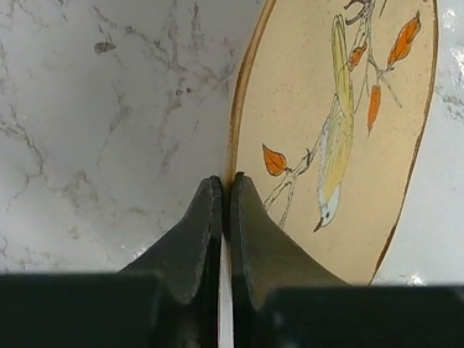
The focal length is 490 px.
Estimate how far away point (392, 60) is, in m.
0.247
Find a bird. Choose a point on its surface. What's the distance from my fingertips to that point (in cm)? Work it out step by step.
Where the fingertips would meet: pixel (228, 188), depth ≈ 14.9 cm
Bird: pixel (338, 126), depth ≈ 22.1 cm
Forward = object depth − fingertip depth = 22.1 − 14.9 = 7.2 cm
Right of the fingertips ≈ 4.9 cm
Down from the fingertips ≈ -1.9 cm
Straight-line distance = √(forward² + right² + down²) = √(7.2² + 4.9² + (-1.9)²) = 8.9 cm
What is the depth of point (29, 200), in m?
0.250
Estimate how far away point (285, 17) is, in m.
0.166
